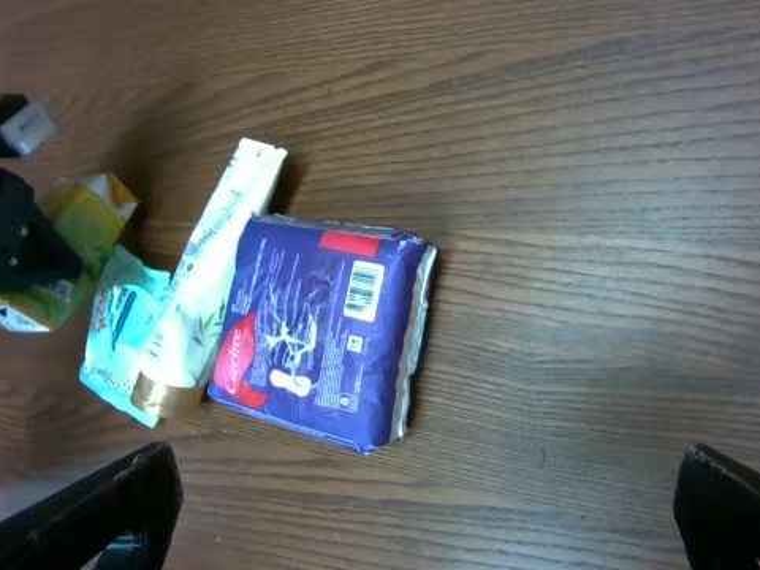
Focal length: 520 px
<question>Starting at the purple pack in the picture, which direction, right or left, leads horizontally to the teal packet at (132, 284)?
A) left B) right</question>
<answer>A)</answer>
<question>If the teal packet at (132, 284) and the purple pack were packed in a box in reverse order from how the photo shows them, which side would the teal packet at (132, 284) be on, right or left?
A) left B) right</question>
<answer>B)</answer>
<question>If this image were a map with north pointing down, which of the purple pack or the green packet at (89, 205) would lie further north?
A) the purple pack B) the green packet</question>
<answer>A)</answer>
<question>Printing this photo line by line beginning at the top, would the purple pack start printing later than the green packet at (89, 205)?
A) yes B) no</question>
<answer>A)</answer>
